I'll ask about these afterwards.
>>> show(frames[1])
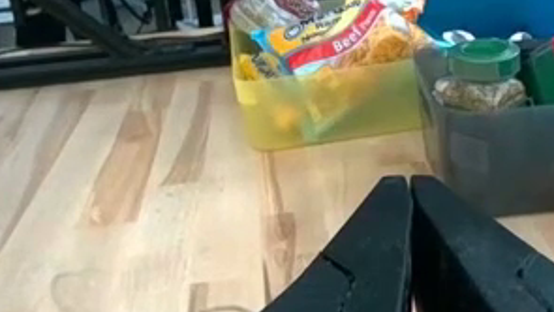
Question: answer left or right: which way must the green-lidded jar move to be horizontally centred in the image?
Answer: Left

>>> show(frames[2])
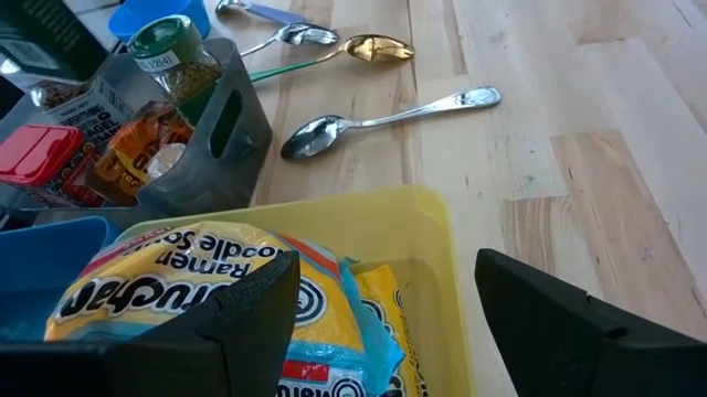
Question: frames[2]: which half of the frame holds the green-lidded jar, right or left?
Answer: Left

